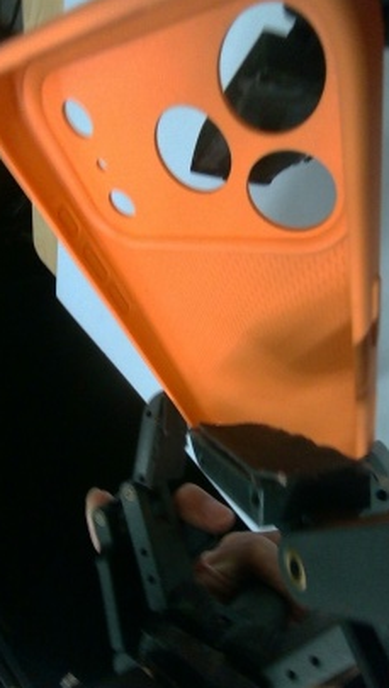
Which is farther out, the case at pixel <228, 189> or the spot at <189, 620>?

The spot at <189, 620>.

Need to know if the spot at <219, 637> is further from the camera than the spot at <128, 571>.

No.

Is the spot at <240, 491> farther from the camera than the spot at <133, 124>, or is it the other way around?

The spot at <240, 491>.

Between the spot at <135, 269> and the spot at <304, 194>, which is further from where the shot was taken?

The spot at <304, 194>.

